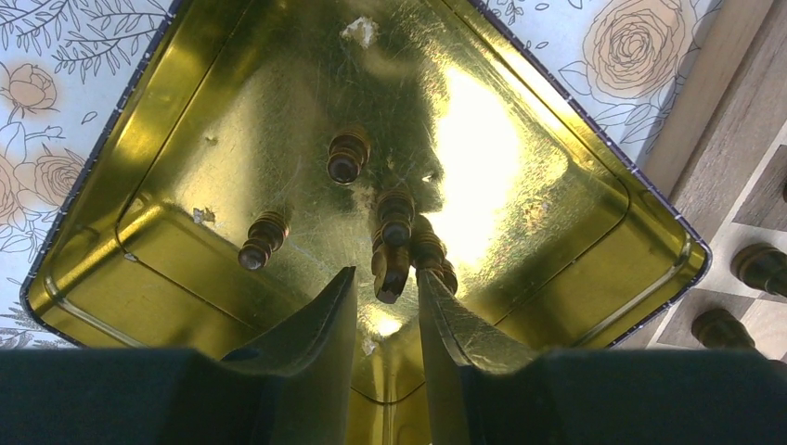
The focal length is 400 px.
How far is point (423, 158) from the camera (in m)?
0.163
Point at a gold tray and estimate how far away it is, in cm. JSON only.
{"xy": [577, 254], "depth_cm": 18.0}
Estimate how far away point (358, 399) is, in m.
0.217
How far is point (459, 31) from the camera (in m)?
0.140
